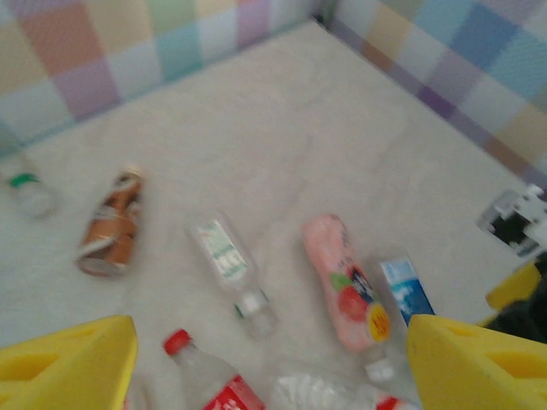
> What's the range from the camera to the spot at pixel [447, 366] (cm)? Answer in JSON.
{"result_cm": 7.4}
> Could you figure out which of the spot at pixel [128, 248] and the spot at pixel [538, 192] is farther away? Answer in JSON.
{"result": "spot at pixel [128, 248]"}
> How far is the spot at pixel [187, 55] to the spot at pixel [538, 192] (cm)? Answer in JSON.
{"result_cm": 60.1}
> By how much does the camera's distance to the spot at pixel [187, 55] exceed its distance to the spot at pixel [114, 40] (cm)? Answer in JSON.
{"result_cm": 11.0}
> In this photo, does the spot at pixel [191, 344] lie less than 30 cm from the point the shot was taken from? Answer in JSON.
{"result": false}
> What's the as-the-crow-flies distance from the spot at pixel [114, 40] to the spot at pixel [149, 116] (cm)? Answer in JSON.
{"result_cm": 12.5}
